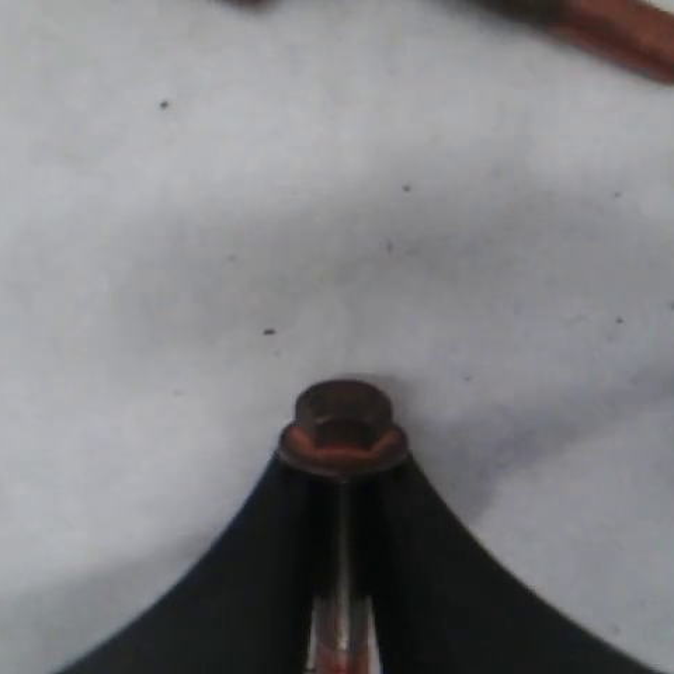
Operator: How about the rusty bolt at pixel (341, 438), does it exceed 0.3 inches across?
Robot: yes
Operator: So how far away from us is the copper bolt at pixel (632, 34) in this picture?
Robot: 3.9 inches
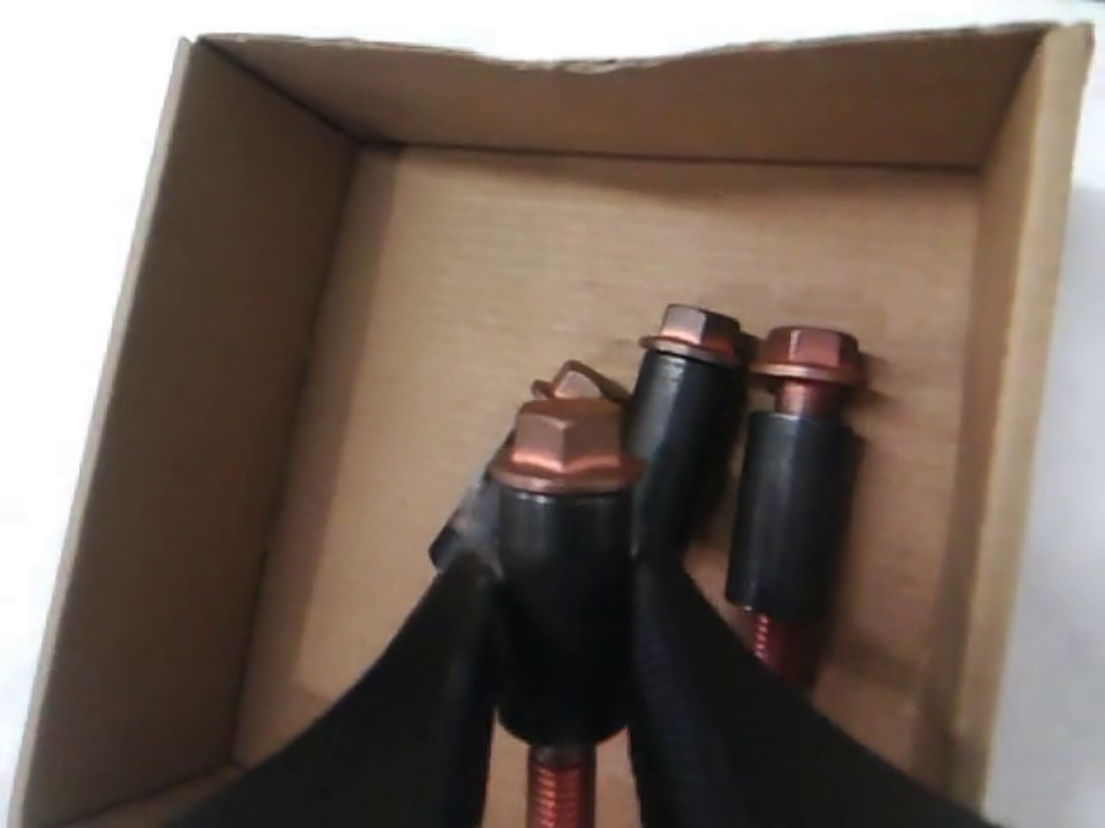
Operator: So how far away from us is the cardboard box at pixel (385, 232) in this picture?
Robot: 7.8 inches
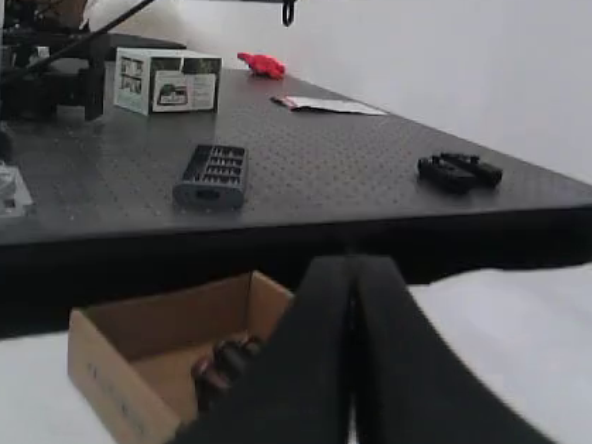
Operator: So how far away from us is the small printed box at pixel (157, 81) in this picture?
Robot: 42.2 inches
